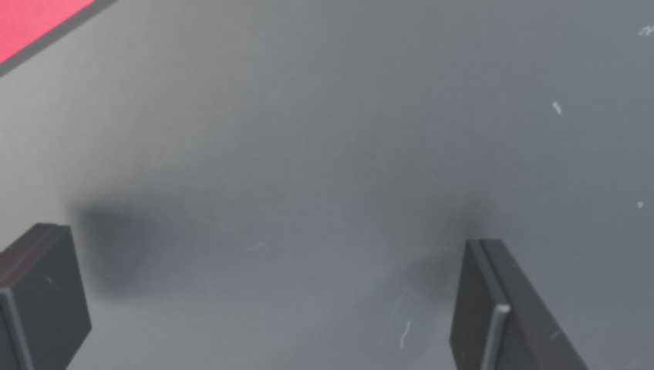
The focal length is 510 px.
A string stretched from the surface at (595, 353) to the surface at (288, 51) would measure 8.3 centimeters.
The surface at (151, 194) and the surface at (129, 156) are 0.8 centimeters apart.
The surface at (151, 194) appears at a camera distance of 8.8 centimeters.
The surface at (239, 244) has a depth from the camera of 9.2 centimeters.
